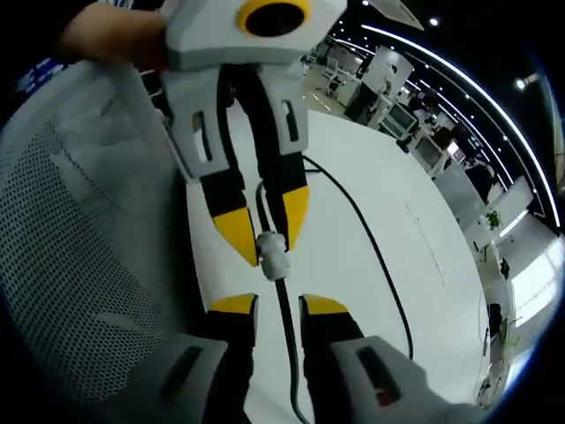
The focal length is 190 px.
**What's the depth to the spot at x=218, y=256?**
8.9 inches.

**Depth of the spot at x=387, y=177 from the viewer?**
21.1 inches.

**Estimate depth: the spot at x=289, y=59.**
2.8 inches.

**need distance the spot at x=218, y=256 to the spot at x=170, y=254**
2.5 inches.

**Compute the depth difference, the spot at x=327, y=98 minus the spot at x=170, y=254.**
139.9 inches.

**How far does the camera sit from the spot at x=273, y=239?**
4.5 inches.

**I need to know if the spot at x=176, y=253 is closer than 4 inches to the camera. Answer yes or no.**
No.

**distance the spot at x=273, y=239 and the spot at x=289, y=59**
4.1 inches.

